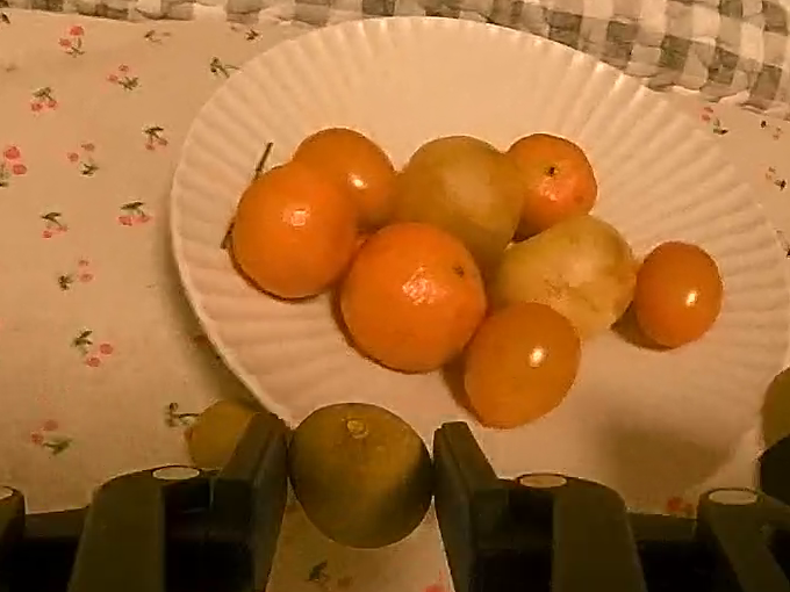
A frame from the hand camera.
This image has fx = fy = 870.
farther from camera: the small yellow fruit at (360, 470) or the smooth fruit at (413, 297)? the smooth fruit
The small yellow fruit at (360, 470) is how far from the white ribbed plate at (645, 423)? 13.7 cm
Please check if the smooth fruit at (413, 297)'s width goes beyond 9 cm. no
